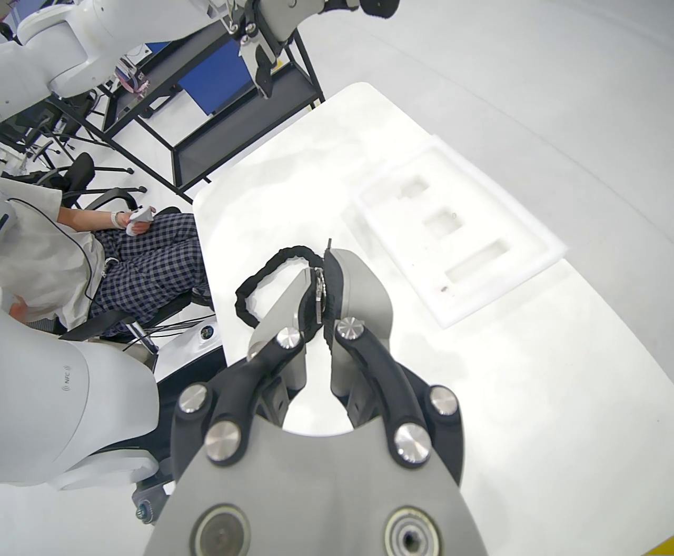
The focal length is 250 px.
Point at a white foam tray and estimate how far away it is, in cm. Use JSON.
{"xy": [464, 244], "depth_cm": 39.3}
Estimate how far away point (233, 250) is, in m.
0.607
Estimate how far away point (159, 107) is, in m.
2.656
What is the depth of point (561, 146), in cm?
101.3
